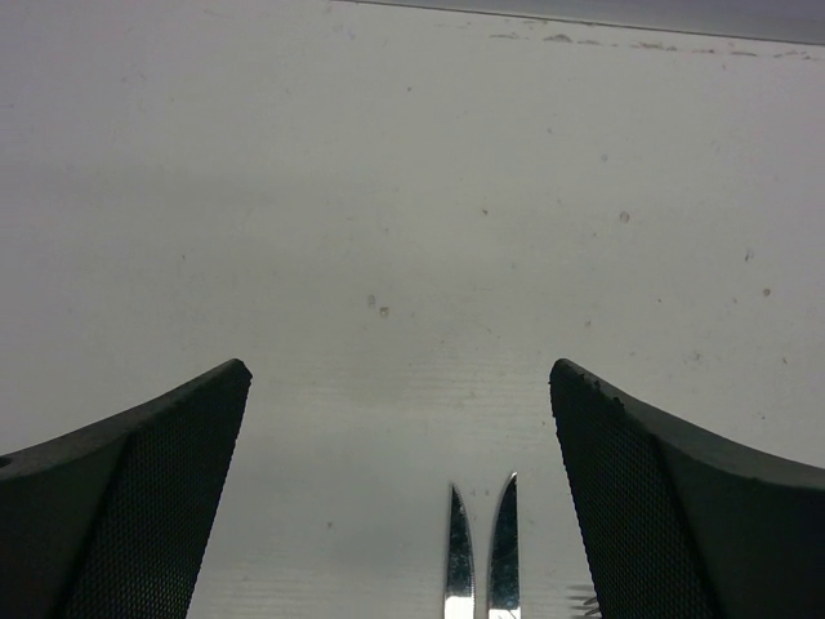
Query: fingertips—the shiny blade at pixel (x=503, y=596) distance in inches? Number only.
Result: 8.1
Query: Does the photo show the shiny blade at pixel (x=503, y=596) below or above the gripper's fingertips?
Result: below
